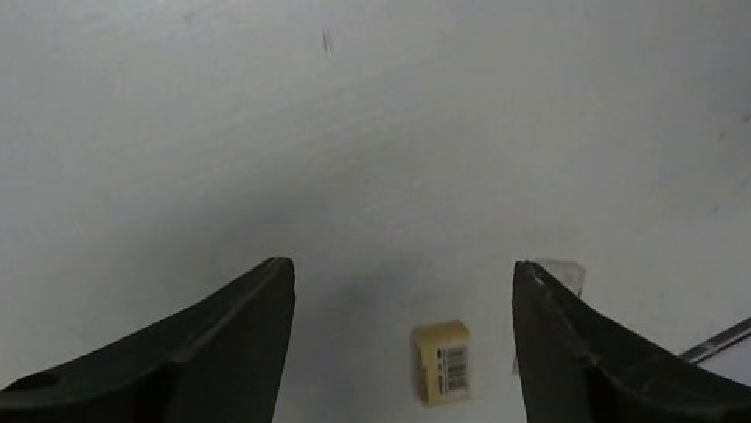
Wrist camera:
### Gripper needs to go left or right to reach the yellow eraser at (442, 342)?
right

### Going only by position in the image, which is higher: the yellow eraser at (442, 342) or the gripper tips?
the gripper tips

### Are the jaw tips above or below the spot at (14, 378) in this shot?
above

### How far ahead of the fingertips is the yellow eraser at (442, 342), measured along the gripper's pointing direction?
3.6 cm

